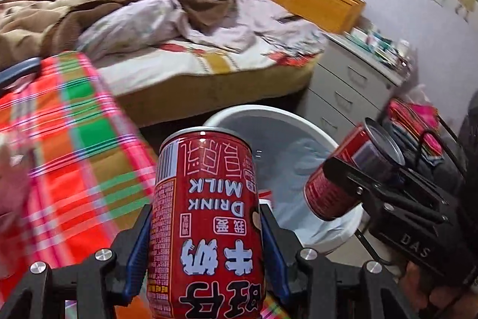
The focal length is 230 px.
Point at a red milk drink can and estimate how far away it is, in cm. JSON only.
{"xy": [208, 224], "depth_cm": 8.3}
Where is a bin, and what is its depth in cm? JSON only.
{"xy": [286, 118], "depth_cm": 36.7}
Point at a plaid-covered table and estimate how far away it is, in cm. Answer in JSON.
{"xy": [77, 149], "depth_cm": 24.0}
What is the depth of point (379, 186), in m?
0.12
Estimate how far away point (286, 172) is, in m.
0.39
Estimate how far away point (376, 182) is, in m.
0.12
